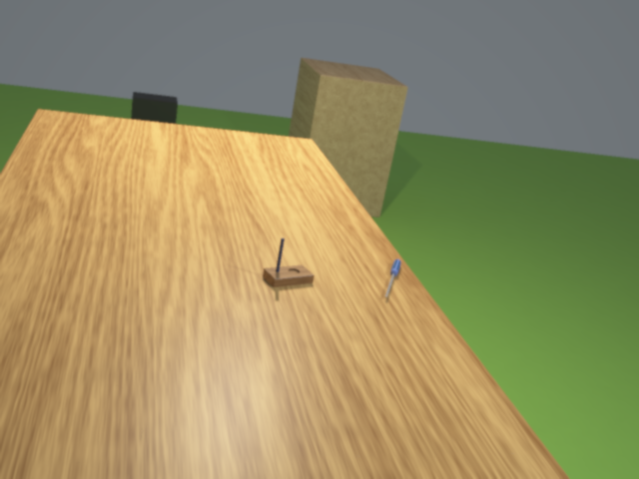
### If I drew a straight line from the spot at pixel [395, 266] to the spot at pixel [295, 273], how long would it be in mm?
174 mm.

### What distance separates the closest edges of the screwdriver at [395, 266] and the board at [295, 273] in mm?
102 mm.

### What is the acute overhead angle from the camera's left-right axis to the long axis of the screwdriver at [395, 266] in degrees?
77 deg.

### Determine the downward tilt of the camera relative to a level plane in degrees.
22 deg.

